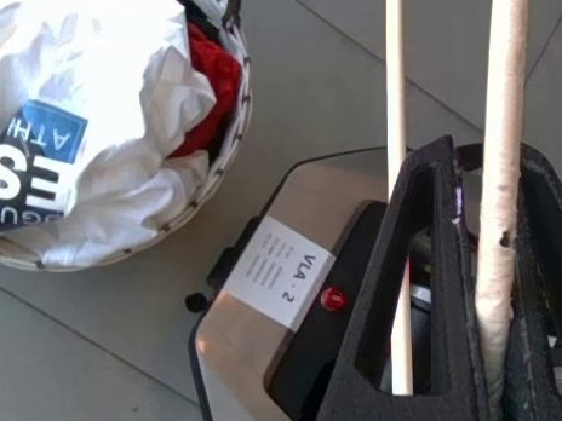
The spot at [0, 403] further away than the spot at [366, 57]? no
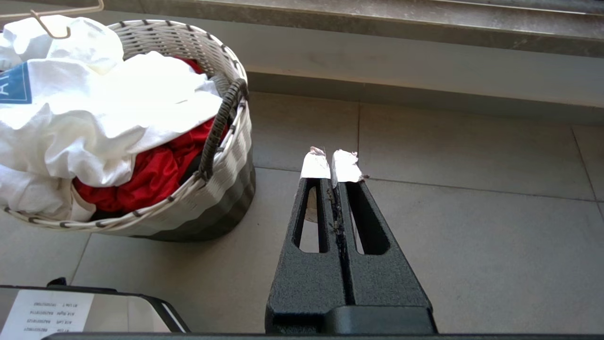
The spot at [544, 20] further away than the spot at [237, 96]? yes
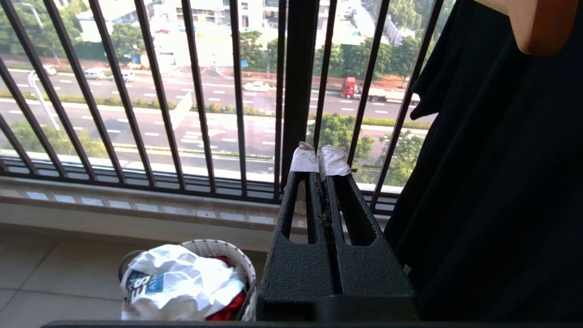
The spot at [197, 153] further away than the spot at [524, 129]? yes
